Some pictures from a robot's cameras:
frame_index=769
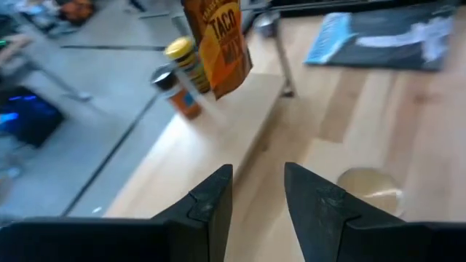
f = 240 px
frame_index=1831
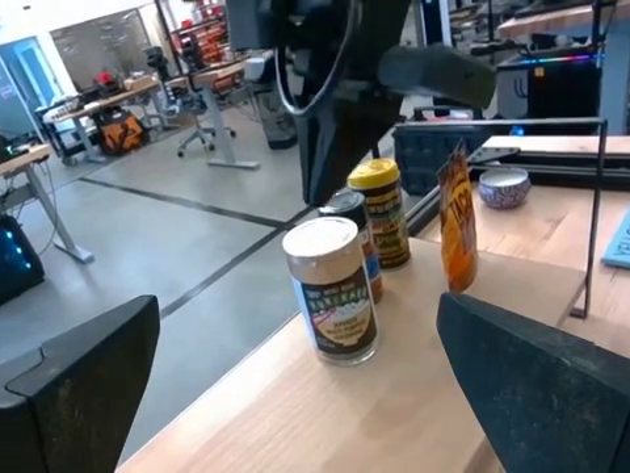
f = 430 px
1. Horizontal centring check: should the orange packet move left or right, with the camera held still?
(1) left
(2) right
1
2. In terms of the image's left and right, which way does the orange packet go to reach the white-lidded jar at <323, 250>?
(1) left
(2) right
1
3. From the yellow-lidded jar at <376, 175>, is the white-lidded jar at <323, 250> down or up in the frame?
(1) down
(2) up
1
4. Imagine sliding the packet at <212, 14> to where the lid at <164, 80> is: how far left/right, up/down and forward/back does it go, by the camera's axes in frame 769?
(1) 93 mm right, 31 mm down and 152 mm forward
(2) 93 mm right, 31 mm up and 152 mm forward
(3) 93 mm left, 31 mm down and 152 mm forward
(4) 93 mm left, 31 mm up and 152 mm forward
3
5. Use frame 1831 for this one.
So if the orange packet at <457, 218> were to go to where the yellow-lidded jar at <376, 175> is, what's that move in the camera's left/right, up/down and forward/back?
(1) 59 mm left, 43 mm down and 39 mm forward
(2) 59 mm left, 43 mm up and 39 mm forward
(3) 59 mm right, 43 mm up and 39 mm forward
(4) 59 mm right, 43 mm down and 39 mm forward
2
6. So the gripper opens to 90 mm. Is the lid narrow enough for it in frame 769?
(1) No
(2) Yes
2
